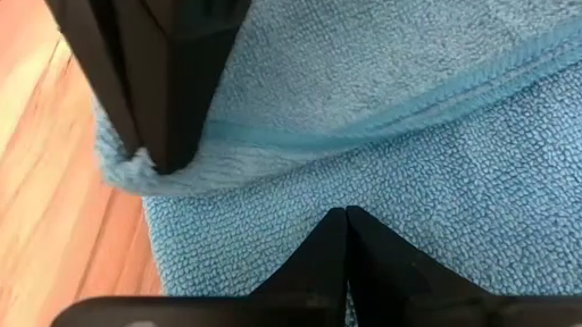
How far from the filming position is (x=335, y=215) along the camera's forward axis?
0.321ft

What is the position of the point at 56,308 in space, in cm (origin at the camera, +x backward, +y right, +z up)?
(-12.2, -7.6, -4.7)

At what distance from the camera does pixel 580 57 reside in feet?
0.372

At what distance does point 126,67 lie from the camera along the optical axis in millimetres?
77

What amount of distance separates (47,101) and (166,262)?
0.091 metres

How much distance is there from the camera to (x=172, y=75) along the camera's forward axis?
0.243 feet

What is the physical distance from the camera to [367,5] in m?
0.128

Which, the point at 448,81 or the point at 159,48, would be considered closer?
the point at 159,48

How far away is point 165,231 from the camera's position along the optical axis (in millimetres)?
121

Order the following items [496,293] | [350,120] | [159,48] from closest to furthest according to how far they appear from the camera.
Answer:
[159,48] < [496,293] < [350,120]

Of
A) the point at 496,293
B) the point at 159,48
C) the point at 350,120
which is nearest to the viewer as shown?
the point at 159,48

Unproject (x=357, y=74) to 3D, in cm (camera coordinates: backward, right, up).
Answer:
(-12.4, 2.3, 3.0)

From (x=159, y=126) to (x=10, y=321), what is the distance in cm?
9.6

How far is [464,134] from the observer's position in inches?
4.52

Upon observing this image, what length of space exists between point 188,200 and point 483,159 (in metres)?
0.095

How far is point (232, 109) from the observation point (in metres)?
0.127

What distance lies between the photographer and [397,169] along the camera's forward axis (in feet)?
0.380

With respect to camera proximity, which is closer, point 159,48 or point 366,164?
point 159,48

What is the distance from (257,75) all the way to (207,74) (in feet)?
0.155

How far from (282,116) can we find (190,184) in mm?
37

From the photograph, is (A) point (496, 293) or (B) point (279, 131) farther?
(B) point (279, 131)

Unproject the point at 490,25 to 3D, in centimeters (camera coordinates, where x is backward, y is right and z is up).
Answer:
(-11.7, 6.6, 4.6)

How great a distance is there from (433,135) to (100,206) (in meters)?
0.117
